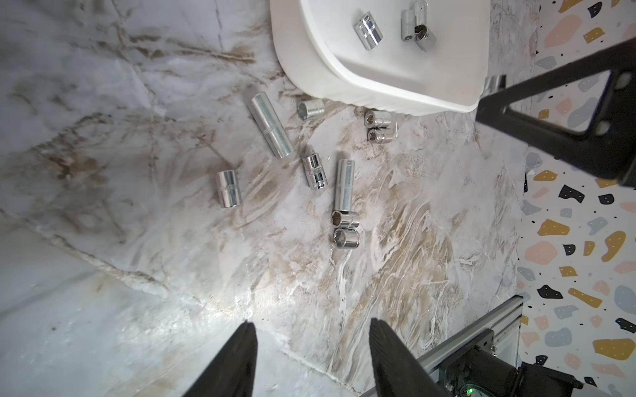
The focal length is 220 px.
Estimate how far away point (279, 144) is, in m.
0.18
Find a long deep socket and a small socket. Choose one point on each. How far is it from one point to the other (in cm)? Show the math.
Long deep socket: pixel (259, 105), depth ≈ 16.6 cm
Small socket: pixel (343, 219), depth ≈ 21.7 cm
Offset across the image ≈ 10.8 cm
Depth offset = 21.7 - 16.6 = 5.1 cm
Distance = √(offset across the image² + depth offset²) = √(10.8² + 5.1²) = 11.9 cm
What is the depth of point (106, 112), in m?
0.13
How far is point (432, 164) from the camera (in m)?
0.32
